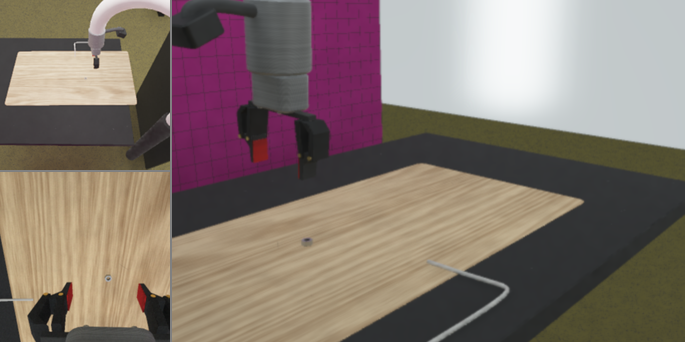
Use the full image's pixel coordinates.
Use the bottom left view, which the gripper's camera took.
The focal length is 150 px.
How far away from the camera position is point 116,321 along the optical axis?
0.341 meters

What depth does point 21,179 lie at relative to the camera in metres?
0.239

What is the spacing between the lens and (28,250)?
0.280 m

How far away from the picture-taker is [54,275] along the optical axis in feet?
0.979

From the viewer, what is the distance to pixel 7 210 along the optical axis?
0.256 m

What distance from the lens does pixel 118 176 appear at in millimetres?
233

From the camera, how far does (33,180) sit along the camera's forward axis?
0.239 m

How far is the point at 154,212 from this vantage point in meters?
0.251

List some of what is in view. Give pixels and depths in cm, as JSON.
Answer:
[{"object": "nut", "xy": [108, 279], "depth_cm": 29.5}]
